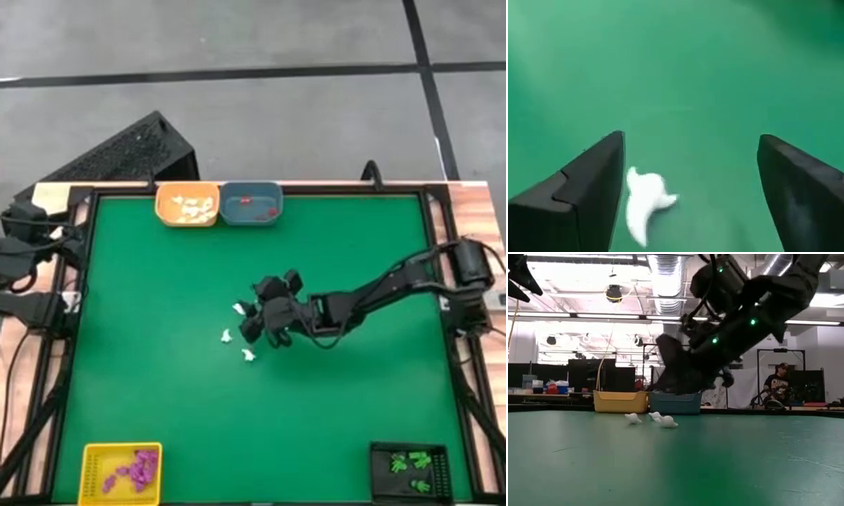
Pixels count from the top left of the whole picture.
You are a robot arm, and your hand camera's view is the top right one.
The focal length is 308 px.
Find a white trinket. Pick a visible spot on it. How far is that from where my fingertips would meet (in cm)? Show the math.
Where the fingertips would meet: at (695, 147), depth: about 10.9 cm
White trinket: at (645, 202), depth: about 15.6 cm
Ahead = object depth - fingertip depth = 15.6 - 10.9 = 4.7 cm
Right of the fingertips: about -2.1 cm
Down from the fingertips: about 3.6 cm
Straight-line distance = sqrt(ahead^2 + right^2 + down^2) = sqrt(4.7^2 + (-2.1)^2 + 3.6^2) = 6.3 cm
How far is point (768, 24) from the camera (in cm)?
24.3
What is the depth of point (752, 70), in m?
0.213
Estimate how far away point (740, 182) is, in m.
0.161
